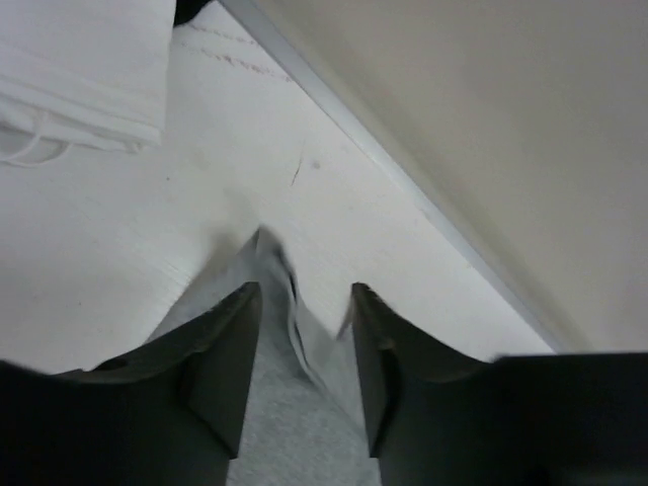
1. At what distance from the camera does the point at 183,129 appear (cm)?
Approximately 26.1 centimeters.
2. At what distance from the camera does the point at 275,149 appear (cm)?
Approximately 30.1 centimeters.
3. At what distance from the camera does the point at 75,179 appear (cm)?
Approximately 22.4 centimeters.
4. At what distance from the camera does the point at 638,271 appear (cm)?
Approximately 36.7 centimeters.
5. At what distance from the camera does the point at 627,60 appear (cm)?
Approximately 22.7 centimeters.
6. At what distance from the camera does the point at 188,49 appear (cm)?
Approximately 26.7 centimeters.
